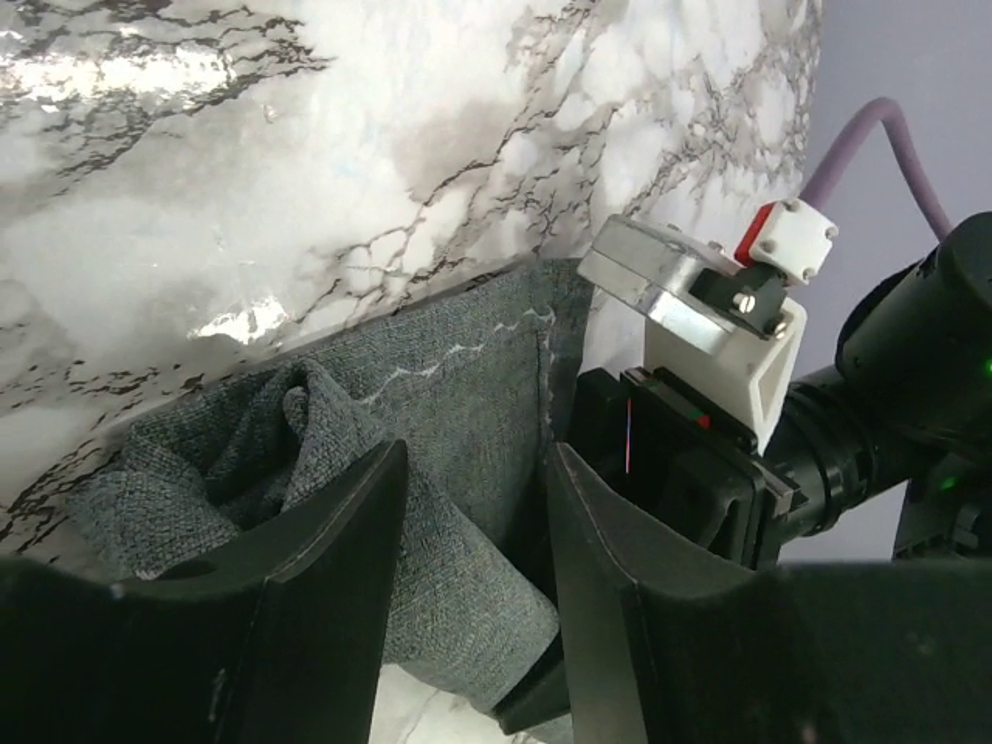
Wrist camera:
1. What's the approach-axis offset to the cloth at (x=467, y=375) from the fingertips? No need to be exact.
Around 0.05 metres
